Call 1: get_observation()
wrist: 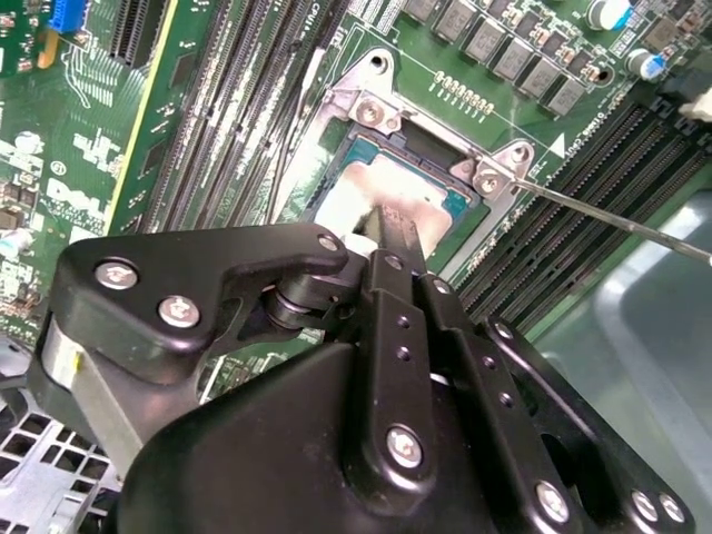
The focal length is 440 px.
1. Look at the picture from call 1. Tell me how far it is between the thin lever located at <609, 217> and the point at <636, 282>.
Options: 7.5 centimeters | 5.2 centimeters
7.5 centimeters
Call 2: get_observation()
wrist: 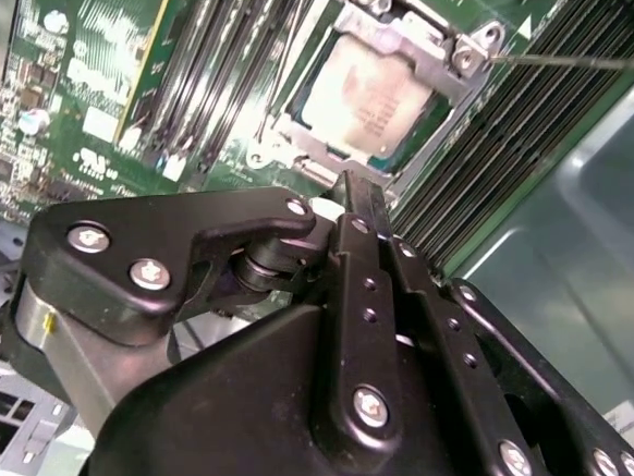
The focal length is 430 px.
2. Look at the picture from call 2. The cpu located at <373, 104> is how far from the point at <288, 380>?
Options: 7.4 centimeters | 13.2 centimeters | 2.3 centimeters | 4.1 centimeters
13.2 centimeters
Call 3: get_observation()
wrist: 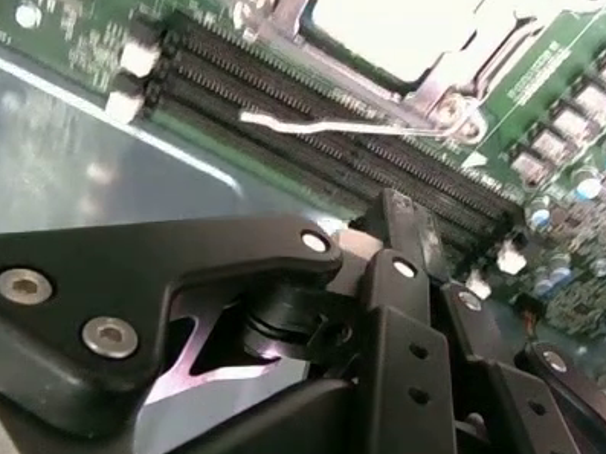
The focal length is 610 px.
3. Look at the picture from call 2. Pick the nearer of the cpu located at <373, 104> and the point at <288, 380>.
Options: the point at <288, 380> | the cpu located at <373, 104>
the point at <288, 380>
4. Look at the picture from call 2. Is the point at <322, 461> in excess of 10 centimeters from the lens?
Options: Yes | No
No
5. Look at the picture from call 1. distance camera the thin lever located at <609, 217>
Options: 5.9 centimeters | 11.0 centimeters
11.0 centimeters
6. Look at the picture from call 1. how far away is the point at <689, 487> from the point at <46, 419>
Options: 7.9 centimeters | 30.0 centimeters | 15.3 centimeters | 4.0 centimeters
30.0 centimeters
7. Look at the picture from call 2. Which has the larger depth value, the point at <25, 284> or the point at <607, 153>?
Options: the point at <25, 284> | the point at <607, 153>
the point at <607, 153>
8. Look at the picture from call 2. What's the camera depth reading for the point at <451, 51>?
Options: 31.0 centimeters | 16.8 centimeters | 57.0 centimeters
16.8 centimeters
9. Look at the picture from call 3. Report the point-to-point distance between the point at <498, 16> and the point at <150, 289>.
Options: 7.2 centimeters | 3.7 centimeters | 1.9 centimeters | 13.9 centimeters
13.9 centimeters
